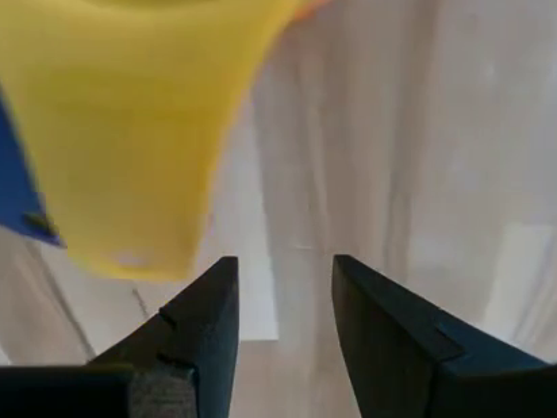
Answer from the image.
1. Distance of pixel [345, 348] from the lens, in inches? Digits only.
3.8
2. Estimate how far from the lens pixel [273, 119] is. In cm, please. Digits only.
14.0
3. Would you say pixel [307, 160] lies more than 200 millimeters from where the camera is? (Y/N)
N.
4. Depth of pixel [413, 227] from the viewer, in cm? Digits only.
16.6
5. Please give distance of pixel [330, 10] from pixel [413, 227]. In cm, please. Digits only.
8.4
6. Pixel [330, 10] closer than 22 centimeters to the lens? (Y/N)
Y.
